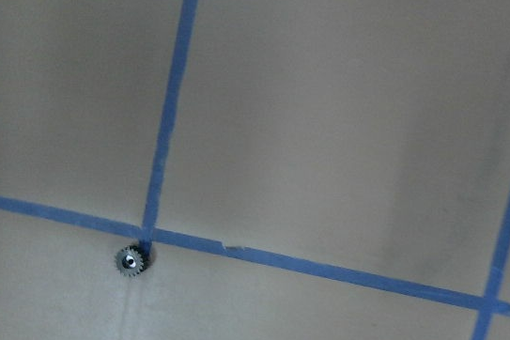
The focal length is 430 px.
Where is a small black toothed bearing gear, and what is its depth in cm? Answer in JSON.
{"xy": [132, 257], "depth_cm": 30.9}
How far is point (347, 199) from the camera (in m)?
0.299
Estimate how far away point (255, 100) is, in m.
0.295
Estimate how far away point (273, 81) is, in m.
0.293
